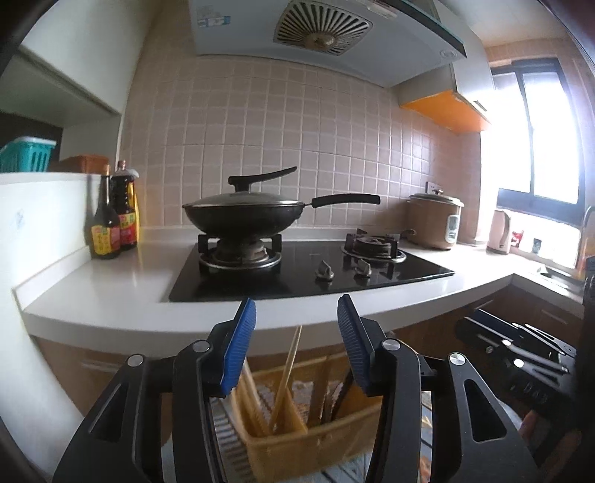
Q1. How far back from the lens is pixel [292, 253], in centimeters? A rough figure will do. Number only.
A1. 67

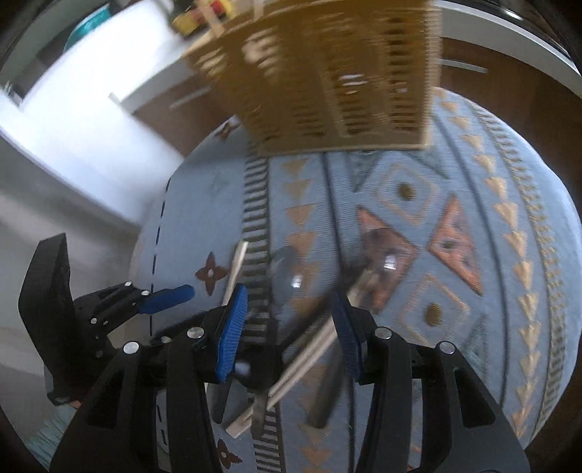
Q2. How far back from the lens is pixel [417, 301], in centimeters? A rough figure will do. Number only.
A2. 14

